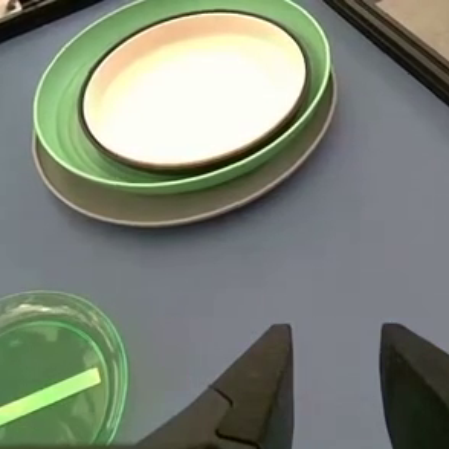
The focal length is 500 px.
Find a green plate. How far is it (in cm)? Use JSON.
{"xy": [67, 145], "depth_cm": 40.1}
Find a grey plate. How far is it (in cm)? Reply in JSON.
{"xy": [109, 205], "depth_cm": 37.8}
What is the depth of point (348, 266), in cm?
34.4
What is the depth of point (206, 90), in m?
0.45
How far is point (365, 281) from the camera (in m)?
0.34
